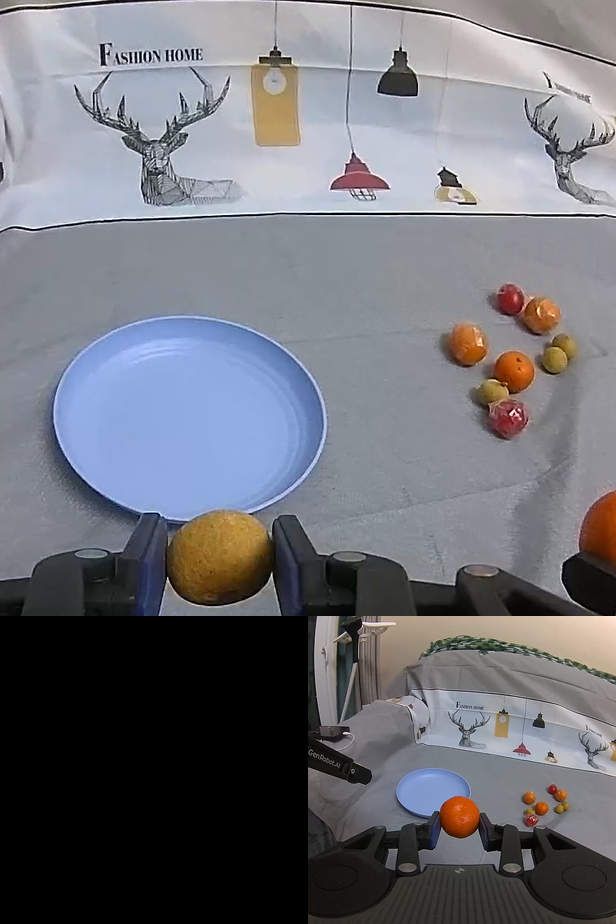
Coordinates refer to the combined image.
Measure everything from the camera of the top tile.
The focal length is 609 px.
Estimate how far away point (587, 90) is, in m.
0.736
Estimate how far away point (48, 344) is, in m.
0.512
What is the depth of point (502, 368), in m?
0.509
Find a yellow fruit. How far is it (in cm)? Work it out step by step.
Pixel: (218, 558)
Endpoints: (220, 510), (220, 606)
Size in the image = 606 - 510 = 96 px
Physical size ≈ 2.1 cm
Depth = focal length × physical size / size in the image = 609 × 2.1 / 96 = 13.3 cm
